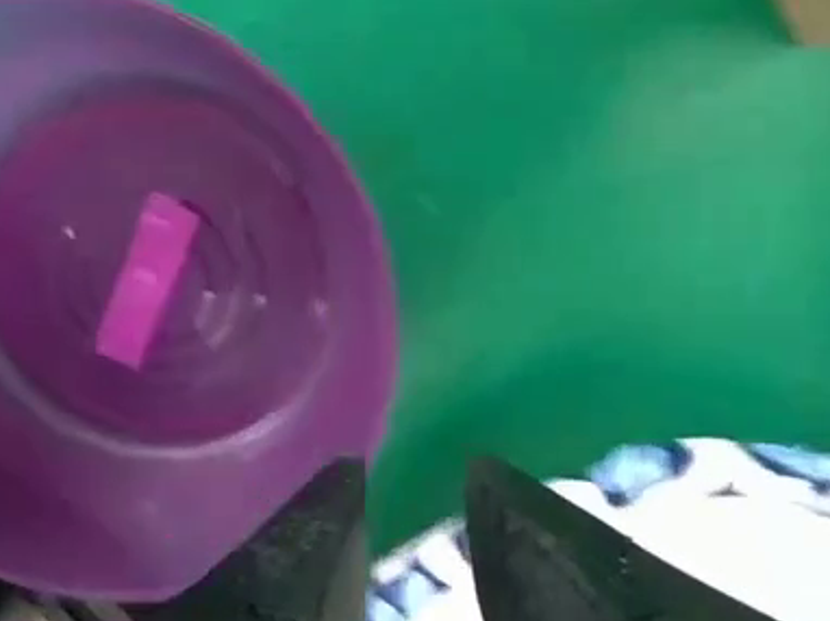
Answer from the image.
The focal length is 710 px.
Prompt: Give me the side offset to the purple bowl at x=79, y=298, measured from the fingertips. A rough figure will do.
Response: left: 8cm

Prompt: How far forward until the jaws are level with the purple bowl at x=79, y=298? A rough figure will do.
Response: approx. 7cm

